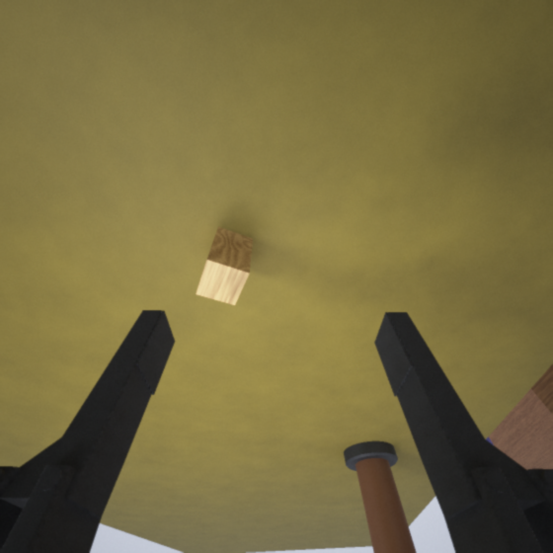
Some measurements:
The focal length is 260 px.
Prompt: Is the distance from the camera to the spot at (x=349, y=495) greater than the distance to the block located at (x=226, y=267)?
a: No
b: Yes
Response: b

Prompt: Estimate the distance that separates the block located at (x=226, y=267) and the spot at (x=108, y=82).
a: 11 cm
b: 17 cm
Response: a

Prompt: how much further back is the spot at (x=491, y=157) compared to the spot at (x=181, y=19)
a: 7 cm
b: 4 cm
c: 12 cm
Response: b

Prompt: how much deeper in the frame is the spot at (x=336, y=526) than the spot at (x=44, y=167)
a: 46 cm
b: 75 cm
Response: b

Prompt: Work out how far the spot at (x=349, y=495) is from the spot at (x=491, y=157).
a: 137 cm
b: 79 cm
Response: b

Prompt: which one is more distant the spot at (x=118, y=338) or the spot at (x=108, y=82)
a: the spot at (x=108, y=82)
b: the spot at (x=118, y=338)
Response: b

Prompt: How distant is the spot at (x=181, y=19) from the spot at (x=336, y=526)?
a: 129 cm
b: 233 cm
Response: a

